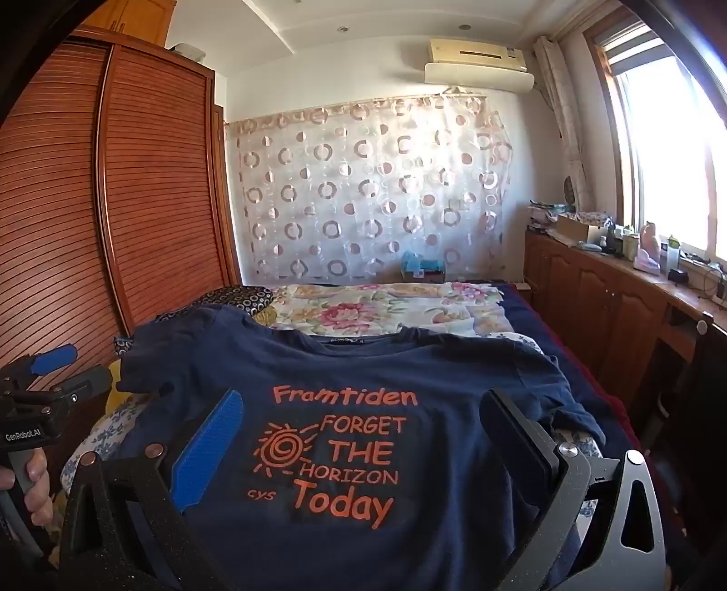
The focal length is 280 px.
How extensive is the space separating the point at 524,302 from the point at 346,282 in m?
1.368

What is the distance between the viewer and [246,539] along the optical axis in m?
0.160

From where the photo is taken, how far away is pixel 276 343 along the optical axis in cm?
44.3

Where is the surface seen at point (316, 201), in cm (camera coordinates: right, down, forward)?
(-33.5, -84.4, 200.8)

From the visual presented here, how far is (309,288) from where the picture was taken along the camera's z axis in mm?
1544

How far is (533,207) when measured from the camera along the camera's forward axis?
1.702 meters

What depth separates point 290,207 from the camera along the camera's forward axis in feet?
6.708

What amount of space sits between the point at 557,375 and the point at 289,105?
7.823 ft

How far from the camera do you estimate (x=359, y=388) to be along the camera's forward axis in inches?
13.54

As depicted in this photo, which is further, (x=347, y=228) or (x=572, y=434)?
(x=347, y=228)

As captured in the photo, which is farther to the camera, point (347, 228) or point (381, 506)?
point (347, 228)

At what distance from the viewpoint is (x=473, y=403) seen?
0.290 metres

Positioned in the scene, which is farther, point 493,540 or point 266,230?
point 266,230

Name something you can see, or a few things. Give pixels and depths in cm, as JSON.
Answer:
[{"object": "wooden cabinets", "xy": [591, 296], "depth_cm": 114.2}, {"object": "navy T-shirt", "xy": [409, 364], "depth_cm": 38.0}, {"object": "bed", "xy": [523, 318], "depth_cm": 104.7}]

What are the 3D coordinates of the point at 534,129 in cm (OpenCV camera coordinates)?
(135.2, -143.8, 155.2)

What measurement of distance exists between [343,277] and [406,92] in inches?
61.17

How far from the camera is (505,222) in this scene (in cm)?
187.6

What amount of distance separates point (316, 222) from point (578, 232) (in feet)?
5.997
